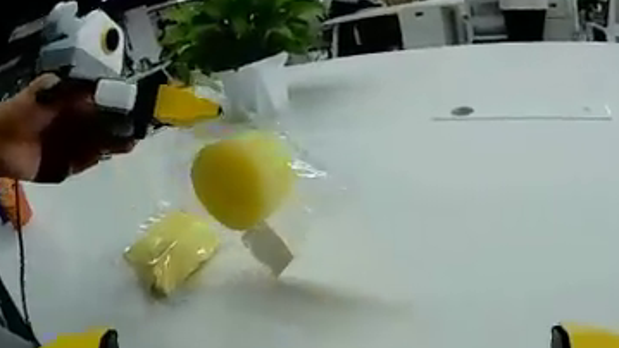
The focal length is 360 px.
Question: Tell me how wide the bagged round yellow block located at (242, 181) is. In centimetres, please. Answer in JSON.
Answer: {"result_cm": 7.5}

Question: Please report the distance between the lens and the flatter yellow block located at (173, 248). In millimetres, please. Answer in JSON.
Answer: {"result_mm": 353}

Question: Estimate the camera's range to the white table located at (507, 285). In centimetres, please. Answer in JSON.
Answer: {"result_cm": 25.1}

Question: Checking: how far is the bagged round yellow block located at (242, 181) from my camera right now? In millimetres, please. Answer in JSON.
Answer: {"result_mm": 247}

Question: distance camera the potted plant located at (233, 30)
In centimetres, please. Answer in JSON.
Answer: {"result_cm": 67.2}

